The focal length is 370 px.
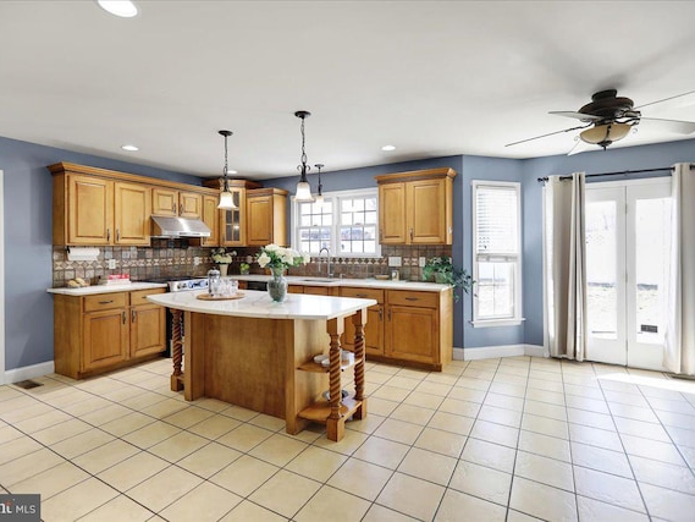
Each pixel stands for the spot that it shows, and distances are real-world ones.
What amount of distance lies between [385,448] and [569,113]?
260 centimetres

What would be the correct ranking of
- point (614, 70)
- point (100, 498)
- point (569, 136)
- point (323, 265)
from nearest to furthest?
point (100, 498) < point (614, 70) < point (569, 136) < point (323, 265)

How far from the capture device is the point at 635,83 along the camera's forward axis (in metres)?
2.63

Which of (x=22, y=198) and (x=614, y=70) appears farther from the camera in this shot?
(x=22, y=198)

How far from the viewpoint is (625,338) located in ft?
14.2

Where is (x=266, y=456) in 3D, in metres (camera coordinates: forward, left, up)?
(2.48, 0.54, -1.31)

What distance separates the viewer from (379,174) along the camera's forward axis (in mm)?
5227

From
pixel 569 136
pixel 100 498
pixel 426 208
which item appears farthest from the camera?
pixel 426 208

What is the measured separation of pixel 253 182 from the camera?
6.18 metres

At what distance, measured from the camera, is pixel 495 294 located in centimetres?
475

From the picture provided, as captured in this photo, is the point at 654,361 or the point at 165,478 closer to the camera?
the point at 165,478

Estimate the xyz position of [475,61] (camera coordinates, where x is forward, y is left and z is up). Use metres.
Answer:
(2.33, -0.81, 1.25)

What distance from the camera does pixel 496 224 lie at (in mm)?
4752

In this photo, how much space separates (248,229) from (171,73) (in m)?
3.58

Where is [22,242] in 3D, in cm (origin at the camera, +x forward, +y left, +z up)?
(392, 344, 19)

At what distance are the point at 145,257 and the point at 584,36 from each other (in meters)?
5.31

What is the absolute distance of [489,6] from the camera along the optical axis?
1.80 m

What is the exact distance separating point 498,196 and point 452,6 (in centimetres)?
331

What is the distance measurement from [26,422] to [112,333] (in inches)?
50.0

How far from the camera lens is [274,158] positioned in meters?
4.75

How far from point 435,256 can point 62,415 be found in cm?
416

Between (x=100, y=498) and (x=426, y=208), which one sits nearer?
(x=100, y=498)

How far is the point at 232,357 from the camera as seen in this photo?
3.31 meters
